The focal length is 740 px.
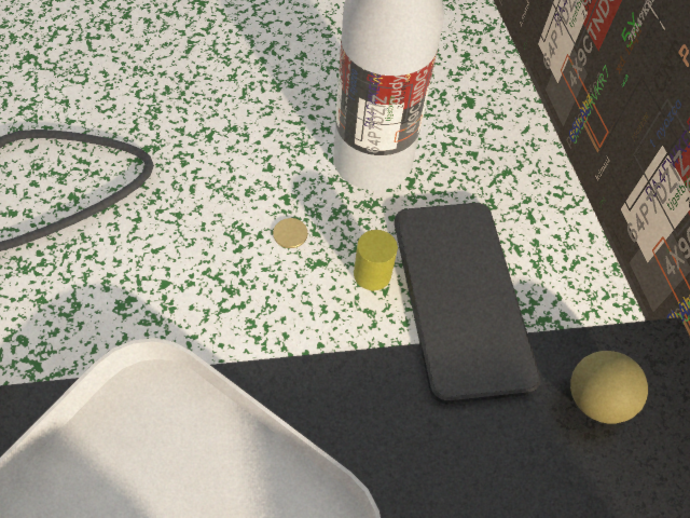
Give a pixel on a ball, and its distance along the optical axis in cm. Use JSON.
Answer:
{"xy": [609, 386], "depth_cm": 43.2}

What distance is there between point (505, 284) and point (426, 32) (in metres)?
0.174

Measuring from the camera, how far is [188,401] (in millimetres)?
450

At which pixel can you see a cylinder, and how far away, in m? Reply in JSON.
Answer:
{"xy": [374, 259], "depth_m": 0.472}

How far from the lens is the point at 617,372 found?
434 mm

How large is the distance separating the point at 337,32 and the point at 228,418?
34.7cm

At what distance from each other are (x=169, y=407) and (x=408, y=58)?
0.828 ft

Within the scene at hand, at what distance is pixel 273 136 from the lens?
0.566 metres

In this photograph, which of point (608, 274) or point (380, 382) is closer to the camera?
point (380, 382)

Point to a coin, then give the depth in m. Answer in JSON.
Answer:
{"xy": [290, 233], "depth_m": 0.519}

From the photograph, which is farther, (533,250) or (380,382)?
(533,250)

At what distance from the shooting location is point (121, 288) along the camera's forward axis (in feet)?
1.611

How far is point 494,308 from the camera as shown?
1.608ft

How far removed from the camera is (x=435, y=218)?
0.525m

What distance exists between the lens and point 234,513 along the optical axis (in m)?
0.418

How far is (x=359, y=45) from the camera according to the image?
1.432 feet

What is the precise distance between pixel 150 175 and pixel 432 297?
223 millimetres

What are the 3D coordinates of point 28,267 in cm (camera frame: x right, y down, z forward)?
(-21.6, 0.6, 49.5)

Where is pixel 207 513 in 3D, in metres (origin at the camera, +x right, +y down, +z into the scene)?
(-0.078, 0.144, 0.417)
